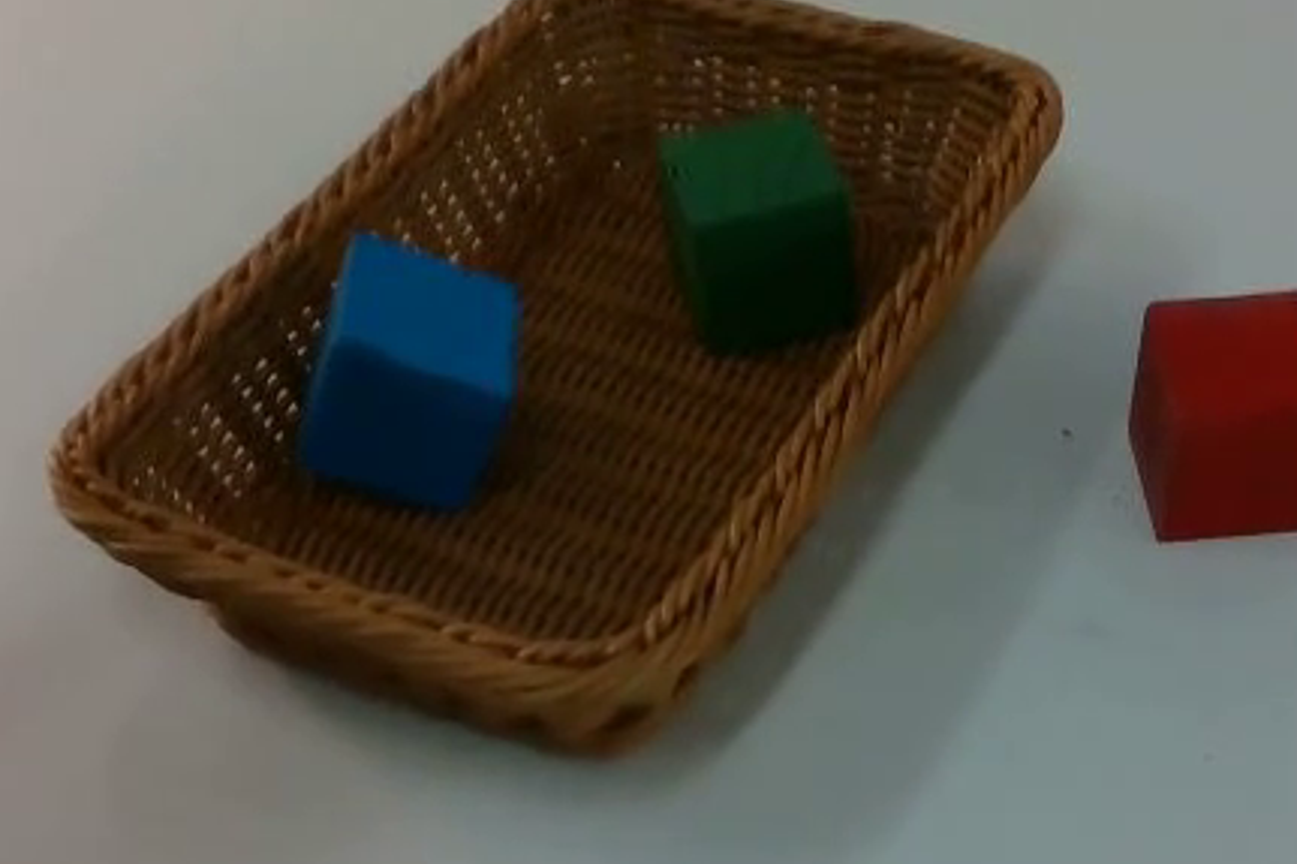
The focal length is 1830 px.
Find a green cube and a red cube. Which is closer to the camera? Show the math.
Green cube: pixel (753, 185), depth ≈ 55.5 cm
Red cube: pixel (1241, 395), depth ≈ 50.1 cm
Comparison: 50.1 < 55.5
Closer: red cube
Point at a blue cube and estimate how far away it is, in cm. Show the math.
Location: (413, 380)
Edge pixels: (381, 494), (447, 262)
Apparent span = √((447 − 381)² + (494 − 262)²) = 241 px
True span ≈ 6.9 cm
Distance = focal length × true span / apparent span = 1830 × 6.9 / 241 = 52.4 cm
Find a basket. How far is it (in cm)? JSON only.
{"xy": [555, 612], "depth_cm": 51.6}
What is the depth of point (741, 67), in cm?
62.5
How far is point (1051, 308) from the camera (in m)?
0.608
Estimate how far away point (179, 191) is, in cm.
67.7
